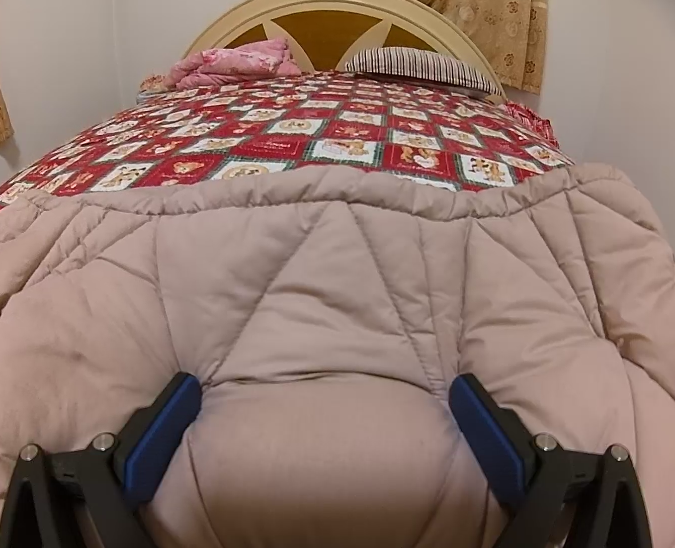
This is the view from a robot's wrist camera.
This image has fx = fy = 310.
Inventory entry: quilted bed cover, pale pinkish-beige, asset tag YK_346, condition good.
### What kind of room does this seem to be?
A bedroom

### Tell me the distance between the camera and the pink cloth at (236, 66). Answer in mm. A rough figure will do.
The pink cloth at (236, 66) sits 988 mm from the camera.

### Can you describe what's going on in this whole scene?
A two-fingered black gripper with blue pads is pressed against a thick, quilted, pale pinkish-beige cover at the near end of a bed. Beyond it lies a red and white patterned bedspread, with a striped pillow and a bundle of pink fabric near an arched headboard. Pale walls and patterned tan curtains surround the bed.

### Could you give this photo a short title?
Gripper at a Quilted Bed

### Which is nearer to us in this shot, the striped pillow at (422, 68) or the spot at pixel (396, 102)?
The striped pillow at (422, 68) and the spot at pixel (396, 102) differ in depth, and the closer of them is the spot at pixel (396, 102).

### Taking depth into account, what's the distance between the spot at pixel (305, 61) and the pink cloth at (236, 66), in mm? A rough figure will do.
A straight line from the spot at pixel (305, 61) to the pink cloth at (236, 66) would be 489 mm long.

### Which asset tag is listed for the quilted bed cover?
The quilted bed cover's asset tag is YK_346.

